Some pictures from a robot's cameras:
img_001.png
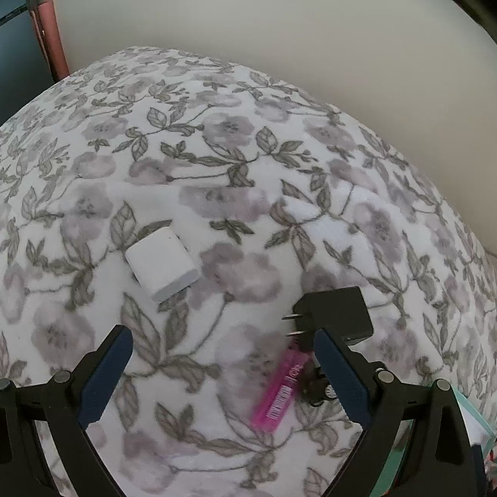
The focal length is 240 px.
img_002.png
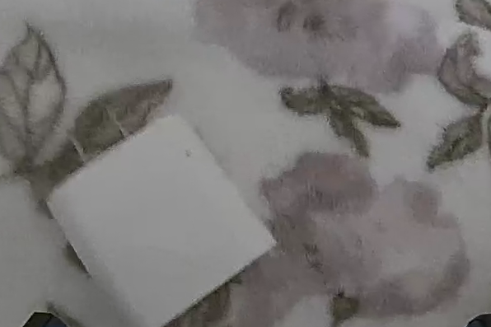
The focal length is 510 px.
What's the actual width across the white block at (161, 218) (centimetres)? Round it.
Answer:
The white block at (161, 218) measures 4 cm across.
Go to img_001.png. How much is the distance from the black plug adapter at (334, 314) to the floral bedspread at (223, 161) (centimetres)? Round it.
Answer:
The black plug adapter at (334, 314) and the floral bedspread at (223, 161) sit about 18 cm from each other.
